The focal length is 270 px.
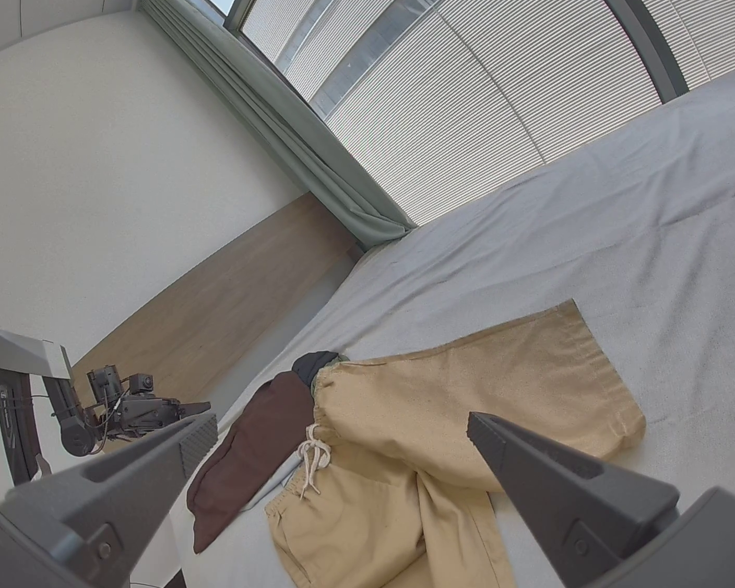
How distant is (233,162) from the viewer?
118.7 cm

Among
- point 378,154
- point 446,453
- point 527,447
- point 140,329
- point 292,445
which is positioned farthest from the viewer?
point 378,154

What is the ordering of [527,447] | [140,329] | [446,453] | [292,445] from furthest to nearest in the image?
[140,329] > [292,445] > [446,453] > [527,447]

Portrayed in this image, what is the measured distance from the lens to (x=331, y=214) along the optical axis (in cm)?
147.6

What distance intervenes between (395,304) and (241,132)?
1.307 metres

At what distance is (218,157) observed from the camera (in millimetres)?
1137

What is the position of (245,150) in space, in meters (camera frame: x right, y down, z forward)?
(-0.646, -0.771, 1.242)

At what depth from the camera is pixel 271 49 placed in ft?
3.747

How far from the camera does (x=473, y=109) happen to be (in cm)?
94.8

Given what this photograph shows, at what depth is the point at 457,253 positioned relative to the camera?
2.460 feet

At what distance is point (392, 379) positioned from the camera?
0.453m

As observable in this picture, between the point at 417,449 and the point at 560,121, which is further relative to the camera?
the point at 560,121

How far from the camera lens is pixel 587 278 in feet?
1.160

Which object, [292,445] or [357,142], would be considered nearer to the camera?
[292,445]

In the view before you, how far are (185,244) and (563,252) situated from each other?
48.61 inches

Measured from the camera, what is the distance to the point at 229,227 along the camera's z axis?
110.1cm

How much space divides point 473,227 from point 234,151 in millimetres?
1218

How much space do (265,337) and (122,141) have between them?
113.3 centimetres

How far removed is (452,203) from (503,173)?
0.915 ft

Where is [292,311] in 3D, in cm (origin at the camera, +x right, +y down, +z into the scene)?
(-33.4, 7.9, 117.3)

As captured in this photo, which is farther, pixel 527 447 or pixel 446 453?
pixel 446 453

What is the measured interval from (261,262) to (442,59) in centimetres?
117.5

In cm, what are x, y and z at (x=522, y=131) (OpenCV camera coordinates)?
(65.1, -64.9, 92.3)
